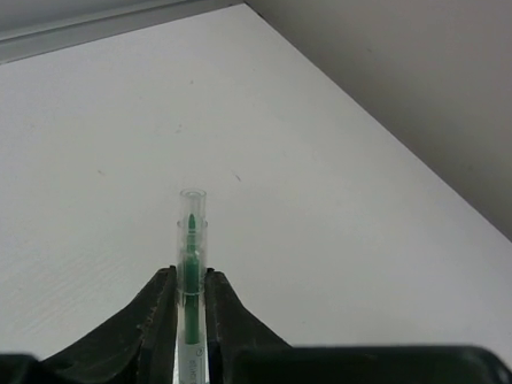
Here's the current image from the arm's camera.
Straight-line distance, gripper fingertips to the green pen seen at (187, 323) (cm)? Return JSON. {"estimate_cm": 1.4}
